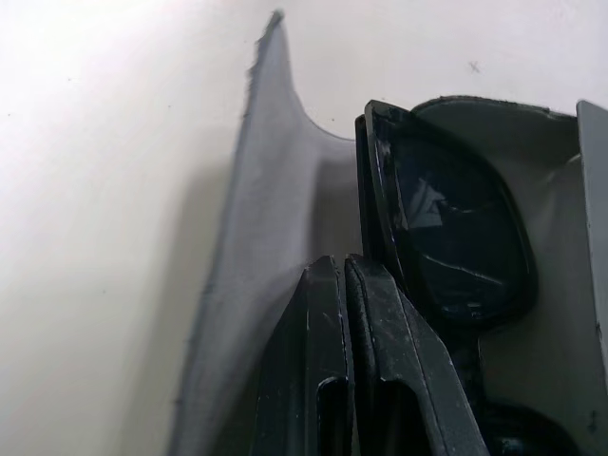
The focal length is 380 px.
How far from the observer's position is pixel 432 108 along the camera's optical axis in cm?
11.5

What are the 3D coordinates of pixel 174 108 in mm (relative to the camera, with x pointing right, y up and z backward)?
(-47, 43, -132)

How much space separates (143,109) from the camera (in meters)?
0.132

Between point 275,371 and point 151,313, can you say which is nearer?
point 275,371

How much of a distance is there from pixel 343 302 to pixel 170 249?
0.060 meters

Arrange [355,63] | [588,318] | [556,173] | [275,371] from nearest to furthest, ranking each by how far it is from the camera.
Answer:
[275,371] → [588,318] → [556,173] → [355,63]

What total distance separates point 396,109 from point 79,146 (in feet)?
0.347

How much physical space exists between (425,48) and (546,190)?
7.1 centimetres

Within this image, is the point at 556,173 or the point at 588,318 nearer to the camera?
the point at 588,318

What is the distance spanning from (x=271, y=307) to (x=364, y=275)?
0.027 meters

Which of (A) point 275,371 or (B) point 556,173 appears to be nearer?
(A) point 275,371

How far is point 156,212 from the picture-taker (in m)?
0.116

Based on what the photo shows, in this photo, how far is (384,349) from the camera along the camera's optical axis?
62mm

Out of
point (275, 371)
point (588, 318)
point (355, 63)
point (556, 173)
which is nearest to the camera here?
point (275, 371)

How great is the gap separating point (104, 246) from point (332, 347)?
84mm

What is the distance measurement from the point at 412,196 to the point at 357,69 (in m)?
0.060

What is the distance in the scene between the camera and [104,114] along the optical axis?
132 millimetres

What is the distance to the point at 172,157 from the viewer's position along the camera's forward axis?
0.124 m

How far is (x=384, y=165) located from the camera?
0.335 ft

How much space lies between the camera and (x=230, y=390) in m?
0.077

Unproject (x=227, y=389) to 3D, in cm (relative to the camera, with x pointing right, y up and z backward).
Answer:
(-1.7, -3.3, -7.8)

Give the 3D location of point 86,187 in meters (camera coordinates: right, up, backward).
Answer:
(-0.072, 0.014, -0.121)

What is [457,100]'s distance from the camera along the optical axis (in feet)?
0.373
